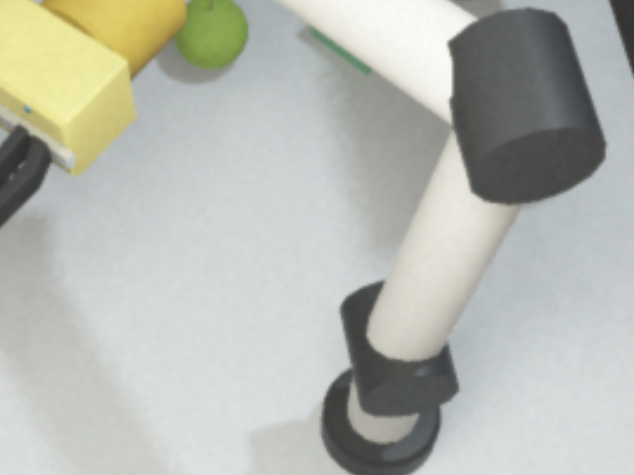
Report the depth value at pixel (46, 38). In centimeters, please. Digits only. 74.1
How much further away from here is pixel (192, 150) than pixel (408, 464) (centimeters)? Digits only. 16.4
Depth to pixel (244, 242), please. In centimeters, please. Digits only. 110.3
